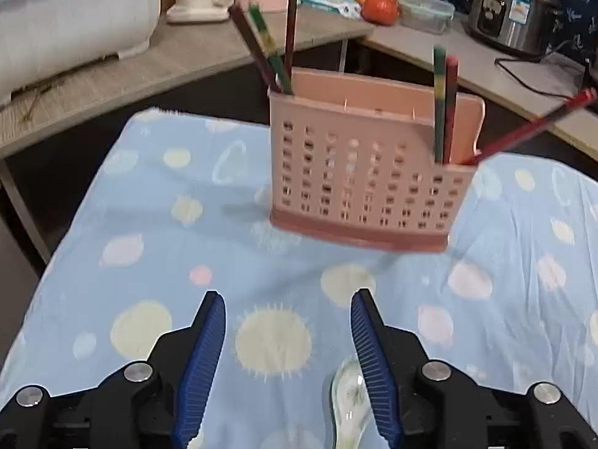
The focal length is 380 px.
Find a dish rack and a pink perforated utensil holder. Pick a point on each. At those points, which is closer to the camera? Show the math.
Dish rack: pixel (51, 8), depth ≈ 42.5 cm
Pink perforated utensil holder: pixel (367, 176), depth ≈ 32.2 cm
Depths: 32.2 < 42.5
Closer to the camera: pink perforated utensil holder
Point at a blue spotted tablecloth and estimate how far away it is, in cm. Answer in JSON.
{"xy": [175, 269], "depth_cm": 33.5}
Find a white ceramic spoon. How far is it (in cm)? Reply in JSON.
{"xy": [348, 436], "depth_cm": 22.8}
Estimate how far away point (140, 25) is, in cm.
55.9
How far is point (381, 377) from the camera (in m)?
0.082
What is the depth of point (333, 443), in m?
0.229
